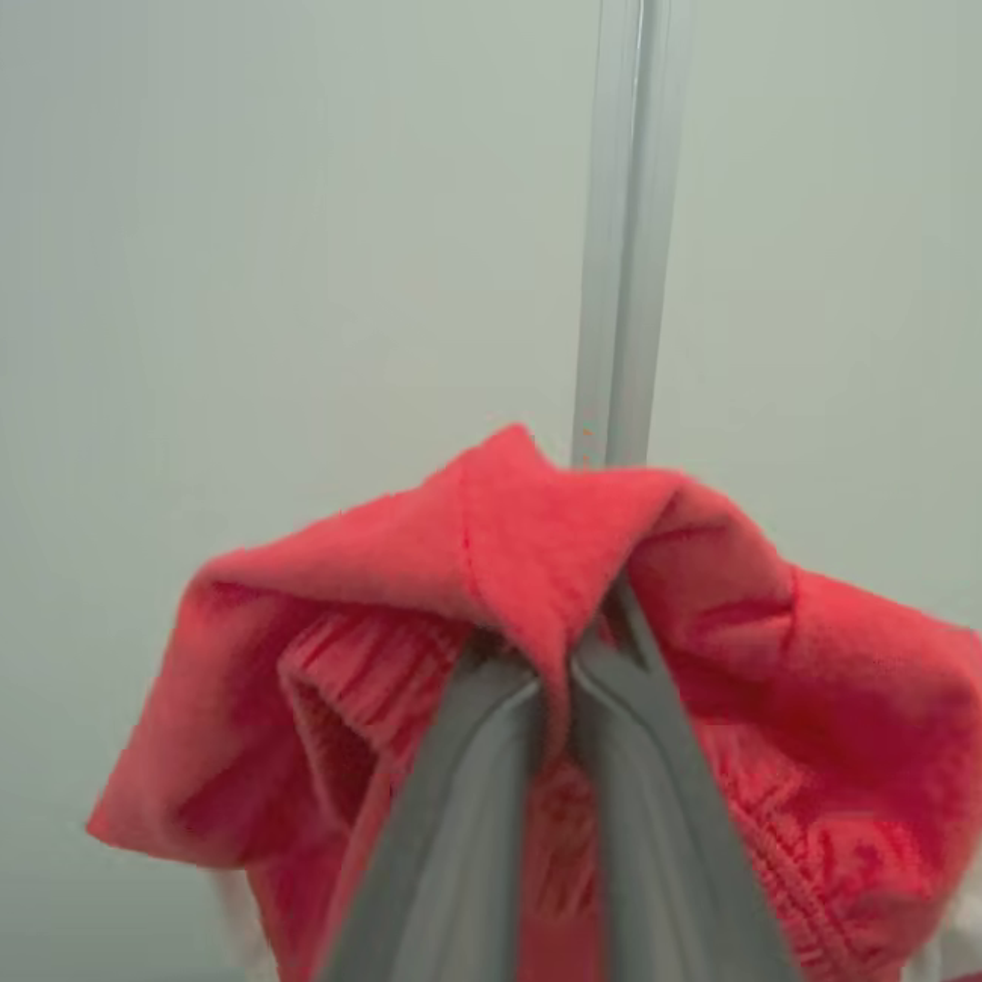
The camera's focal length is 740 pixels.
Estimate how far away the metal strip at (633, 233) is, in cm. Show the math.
Actual size ≈ 7.0 cm
Endpoints: (586, 229), (667, 237)
Size in the image = √((667 - 586)² + (237 - 229)²) = 81 px
Distance from the camera = focal length · actual size / size in the image = 740 · 7.0 / 81 = 64.0 cm
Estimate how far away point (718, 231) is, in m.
0.621
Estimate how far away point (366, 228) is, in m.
0.548
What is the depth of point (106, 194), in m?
0.498
